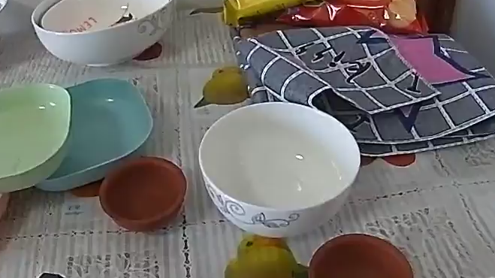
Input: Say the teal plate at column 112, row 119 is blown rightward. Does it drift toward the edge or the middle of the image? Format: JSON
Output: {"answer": "the middle"}
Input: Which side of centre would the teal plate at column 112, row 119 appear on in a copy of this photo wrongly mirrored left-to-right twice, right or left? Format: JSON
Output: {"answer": "left"}
